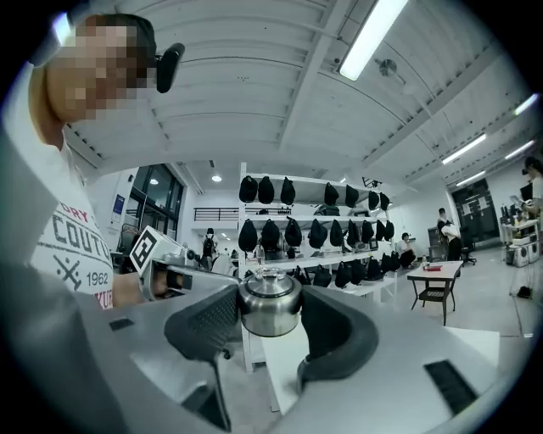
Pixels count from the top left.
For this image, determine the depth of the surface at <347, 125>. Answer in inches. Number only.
60.9
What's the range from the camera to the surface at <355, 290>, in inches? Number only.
45.5
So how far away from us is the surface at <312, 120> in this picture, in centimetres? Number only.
154.2
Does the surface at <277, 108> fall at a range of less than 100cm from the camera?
nope
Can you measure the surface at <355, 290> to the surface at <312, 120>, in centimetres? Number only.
228.5
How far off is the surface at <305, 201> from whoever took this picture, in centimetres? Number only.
186.0
